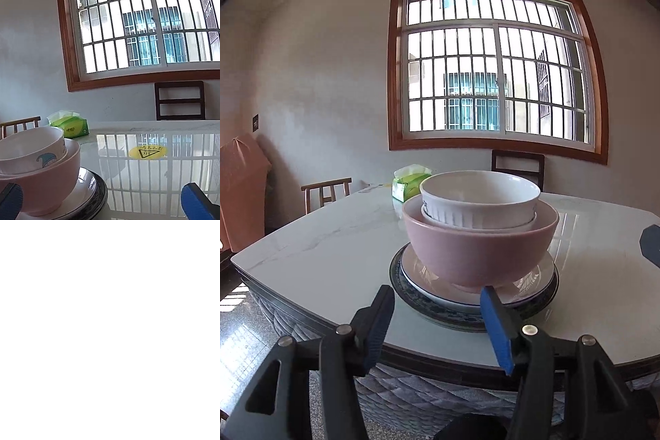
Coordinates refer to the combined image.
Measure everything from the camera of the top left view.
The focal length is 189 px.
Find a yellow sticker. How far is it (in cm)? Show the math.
Location: (147, 152)
Edge pixels: (129, 152), (167, 152)
Apparent size = 167 - 129 = 38 px
True size ~ 9.7 cm
Distance from the camera = focal length * true size / apparent size = 189 * 9.7 / 38 = 48.2 cm
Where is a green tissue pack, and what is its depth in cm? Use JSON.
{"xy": [69, 125], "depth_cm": 65.9}
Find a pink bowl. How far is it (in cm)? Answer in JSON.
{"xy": [41, 181], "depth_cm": 18.7}
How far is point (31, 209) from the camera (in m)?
0.195
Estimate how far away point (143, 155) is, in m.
0.448
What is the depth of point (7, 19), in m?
1.560
